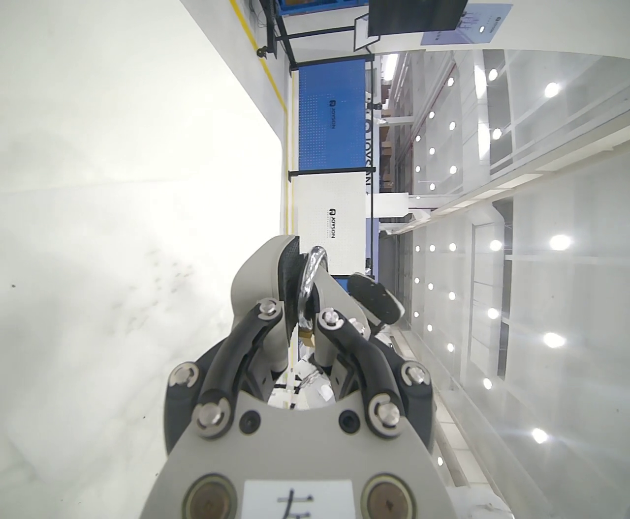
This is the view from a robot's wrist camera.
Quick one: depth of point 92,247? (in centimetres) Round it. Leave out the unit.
18
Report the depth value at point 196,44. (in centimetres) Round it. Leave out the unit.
28
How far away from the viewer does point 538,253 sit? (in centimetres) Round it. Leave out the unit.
481
